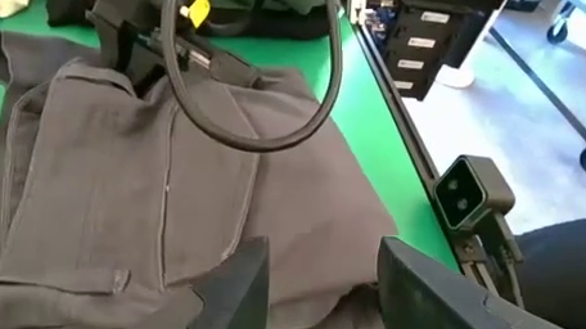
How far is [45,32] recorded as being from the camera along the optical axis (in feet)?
1.327

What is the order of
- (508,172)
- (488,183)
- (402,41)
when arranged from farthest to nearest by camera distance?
(508,172)
(402,41)
(488,183)

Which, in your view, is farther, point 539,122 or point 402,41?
point 539,122

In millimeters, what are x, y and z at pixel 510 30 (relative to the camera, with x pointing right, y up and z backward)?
(1464, 902, -2896)

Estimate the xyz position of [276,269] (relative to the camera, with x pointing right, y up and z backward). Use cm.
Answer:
(-0.8, -5.2, -20.2)

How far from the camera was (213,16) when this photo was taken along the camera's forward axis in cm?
43.7

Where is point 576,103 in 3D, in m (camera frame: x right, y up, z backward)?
(1.567, 0.336, -2.377)

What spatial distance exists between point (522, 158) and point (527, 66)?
3.059 ft

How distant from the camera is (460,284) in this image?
0.246 ft

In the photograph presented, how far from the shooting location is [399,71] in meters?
0.737

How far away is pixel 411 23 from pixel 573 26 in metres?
2.869

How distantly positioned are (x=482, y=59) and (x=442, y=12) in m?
2.072

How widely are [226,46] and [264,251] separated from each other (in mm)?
386

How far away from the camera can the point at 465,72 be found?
7.662 ft

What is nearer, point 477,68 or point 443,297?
point 443,297

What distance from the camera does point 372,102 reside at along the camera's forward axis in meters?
0.435

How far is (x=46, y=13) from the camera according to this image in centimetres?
42.6

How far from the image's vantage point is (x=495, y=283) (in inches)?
11.83

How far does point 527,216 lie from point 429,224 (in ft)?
5.079

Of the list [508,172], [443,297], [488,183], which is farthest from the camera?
[508,172]

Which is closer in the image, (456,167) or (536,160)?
(456,167)

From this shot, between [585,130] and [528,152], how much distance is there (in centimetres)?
46.0

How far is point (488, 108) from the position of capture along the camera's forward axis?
2.153 m
